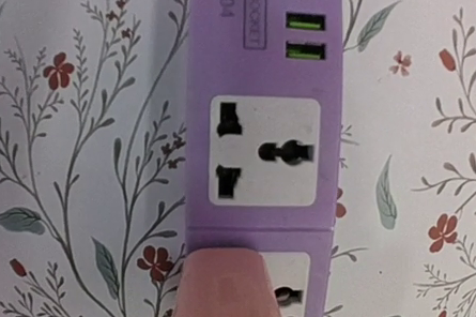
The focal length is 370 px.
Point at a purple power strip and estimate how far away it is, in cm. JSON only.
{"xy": [243, 39], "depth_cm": 10.8}
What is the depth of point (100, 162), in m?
0.140
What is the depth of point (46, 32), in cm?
13.4
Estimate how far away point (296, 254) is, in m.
0.114
